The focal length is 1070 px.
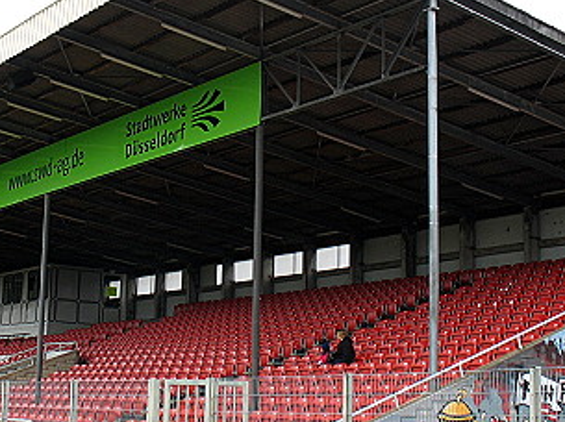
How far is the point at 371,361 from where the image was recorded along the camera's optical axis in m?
17.6

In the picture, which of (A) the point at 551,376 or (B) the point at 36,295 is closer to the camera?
(A) the point at 551,376

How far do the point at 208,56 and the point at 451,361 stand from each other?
6.13m

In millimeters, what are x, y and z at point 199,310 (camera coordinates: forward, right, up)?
(31308, -2447, -2905)

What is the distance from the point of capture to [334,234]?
96.6 ft

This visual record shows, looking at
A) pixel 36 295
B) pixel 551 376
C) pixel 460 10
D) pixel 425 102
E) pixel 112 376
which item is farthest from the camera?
pixel 36 295

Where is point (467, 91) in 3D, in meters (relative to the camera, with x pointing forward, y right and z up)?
(18.02, 3.09, 2.00)

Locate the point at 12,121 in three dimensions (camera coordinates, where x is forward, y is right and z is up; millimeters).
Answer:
(21418, -5476, 1821)

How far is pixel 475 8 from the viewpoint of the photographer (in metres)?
14.4

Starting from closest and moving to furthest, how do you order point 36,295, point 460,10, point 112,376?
point 460,10
point 112,376
point 36,295

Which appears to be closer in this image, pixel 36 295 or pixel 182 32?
pixel 182 32

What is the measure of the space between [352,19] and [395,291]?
10.0 m

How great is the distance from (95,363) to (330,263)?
705 centimetres

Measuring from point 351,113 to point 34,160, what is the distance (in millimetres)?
6546

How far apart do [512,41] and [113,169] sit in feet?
23.1

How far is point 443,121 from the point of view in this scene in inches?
763

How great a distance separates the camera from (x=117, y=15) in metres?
16.0

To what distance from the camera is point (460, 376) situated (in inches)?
356

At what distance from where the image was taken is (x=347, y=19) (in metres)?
15.4

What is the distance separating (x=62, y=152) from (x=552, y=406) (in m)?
13.8

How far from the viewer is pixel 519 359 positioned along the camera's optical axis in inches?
560

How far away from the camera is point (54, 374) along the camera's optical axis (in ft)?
93.1

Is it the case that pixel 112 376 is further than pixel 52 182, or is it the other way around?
pixel 112 376
